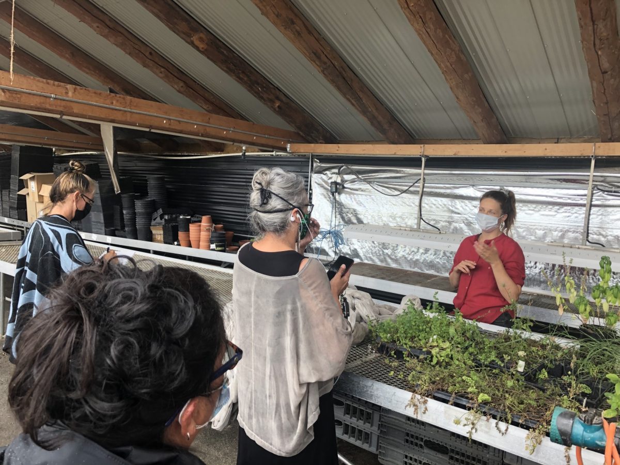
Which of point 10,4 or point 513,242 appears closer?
point 513,242

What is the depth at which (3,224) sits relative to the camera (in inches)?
334

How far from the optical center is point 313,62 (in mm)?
3740

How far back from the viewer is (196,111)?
397 centimetres

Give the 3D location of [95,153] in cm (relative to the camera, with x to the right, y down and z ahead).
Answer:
(-426, -157, 830)

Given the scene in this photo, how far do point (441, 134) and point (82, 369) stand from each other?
4.43 m

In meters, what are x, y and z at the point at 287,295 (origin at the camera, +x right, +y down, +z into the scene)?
(-0.08, 0.22, 1.48)

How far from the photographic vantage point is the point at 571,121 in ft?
11.9

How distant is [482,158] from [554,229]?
958mm

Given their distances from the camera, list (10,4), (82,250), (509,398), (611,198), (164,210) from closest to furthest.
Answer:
(509,398)
(82,250)
(611,198)
(10,4)
(164,210)

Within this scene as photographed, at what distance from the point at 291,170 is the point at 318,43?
2095 millimetres

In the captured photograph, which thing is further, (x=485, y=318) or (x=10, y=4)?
(x=10, y=4)

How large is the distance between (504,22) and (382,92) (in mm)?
1364

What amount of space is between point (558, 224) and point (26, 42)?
21.3ft

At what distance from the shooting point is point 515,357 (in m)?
1.80

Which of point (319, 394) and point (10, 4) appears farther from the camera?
point (10, 4)

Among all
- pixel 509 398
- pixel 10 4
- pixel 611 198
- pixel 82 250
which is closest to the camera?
pixel 509 398

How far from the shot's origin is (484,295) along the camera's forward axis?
256 centimetres

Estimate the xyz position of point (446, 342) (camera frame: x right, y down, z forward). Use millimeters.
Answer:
(608, 488, 1862)

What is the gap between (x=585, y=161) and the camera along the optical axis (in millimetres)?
3662

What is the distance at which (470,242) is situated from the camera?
9.02 feet

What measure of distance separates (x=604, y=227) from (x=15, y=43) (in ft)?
22.7

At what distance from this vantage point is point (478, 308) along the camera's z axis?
8.39 ft
